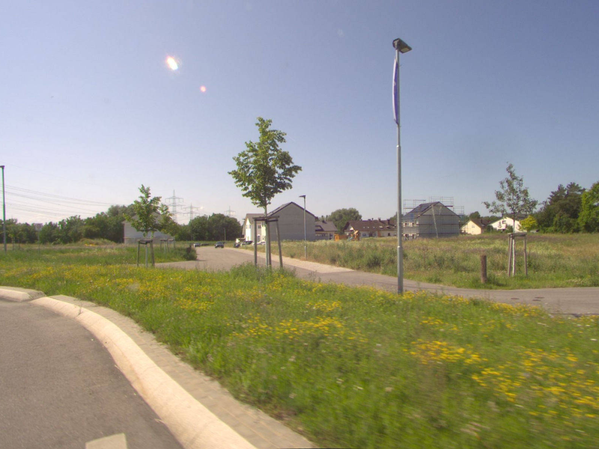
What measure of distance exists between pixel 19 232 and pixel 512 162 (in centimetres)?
5627

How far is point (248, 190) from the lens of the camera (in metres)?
9.98

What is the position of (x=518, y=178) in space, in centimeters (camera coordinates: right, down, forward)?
(870, -177, 1418)

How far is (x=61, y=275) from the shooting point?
9.94 m

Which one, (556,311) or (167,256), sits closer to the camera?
(556,311)

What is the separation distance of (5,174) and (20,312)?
25932 mm

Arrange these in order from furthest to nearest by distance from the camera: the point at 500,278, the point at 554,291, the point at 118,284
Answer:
1. the point at 500,278
2. the point at 554,291
3. the point at 118,284

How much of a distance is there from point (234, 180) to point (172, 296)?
12.3ft

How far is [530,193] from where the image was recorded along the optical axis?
43.3ft

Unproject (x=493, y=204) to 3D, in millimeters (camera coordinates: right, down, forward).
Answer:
(7739, -777, 14314)

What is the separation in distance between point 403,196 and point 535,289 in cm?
596

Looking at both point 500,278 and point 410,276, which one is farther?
point 410,276

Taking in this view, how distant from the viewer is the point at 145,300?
6959 mm

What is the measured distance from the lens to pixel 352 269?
19869 millimetres

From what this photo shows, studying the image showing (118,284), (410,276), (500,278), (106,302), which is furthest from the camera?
(410,276)

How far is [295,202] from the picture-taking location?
253ft

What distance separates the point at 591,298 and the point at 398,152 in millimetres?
6693

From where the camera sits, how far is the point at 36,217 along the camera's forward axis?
3598 cm

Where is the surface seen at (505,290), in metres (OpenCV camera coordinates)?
(6.78, 2.07, 11.67)

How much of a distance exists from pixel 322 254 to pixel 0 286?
20.6m

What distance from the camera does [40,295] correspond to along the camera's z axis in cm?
950

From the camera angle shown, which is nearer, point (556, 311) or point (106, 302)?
point (106, 302)

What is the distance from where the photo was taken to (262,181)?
994 cm
